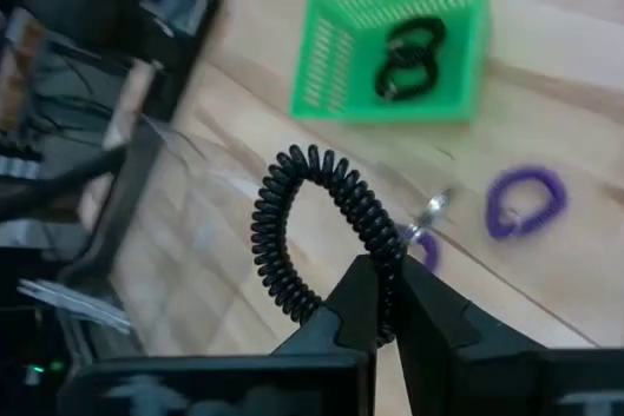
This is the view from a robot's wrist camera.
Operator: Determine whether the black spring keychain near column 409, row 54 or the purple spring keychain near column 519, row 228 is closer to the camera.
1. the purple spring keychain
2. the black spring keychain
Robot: 1.
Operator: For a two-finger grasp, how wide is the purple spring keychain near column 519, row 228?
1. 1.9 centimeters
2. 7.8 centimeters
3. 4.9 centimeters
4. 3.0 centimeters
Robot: 3.
